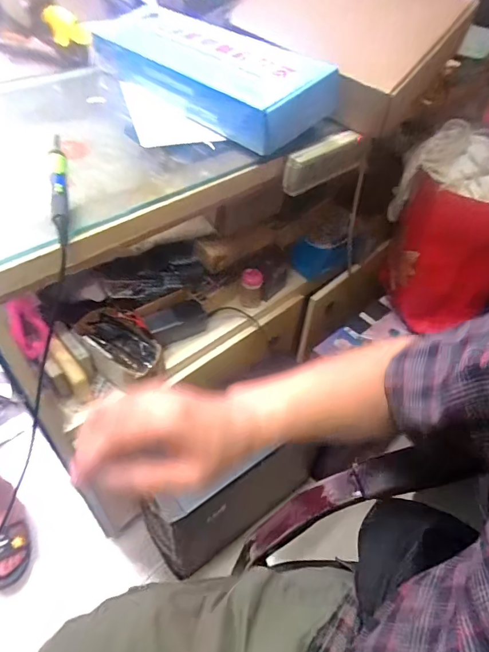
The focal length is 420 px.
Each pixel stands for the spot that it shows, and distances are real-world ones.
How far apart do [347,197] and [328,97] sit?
0.39 m

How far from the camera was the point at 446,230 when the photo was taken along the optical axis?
829mm

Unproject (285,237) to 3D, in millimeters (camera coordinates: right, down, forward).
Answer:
(93, -200, 947)

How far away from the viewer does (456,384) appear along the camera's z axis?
0.34m

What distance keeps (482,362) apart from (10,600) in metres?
1.17

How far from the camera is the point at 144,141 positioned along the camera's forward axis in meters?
0.89

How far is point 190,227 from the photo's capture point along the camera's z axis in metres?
0.80

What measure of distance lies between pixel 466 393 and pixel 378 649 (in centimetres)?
24.0

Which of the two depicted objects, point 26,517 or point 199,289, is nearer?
point 199,289

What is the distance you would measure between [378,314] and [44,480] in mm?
1008

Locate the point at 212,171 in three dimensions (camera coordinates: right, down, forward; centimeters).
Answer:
(-5.1, -24.2, 65.4)

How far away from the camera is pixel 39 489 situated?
1135mm

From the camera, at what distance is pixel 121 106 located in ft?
2.89

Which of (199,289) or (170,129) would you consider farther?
(199,289)

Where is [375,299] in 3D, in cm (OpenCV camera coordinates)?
(34.5, -7.0, 110.3)

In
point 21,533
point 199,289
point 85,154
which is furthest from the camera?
point 21,533

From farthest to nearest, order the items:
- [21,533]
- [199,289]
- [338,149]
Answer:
[21,533] > [199,289] > [338,149]

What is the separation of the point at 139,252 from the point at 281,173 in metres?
0.31

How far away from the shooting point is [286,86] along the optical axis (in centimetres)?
86.5

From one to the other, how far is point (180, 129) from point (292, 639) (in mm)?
801

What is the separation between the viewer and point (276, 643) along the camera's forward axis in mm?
441

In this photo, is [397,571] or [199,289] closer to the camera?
[397,571]

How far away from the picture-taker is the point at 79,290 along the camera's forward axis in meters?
0.80
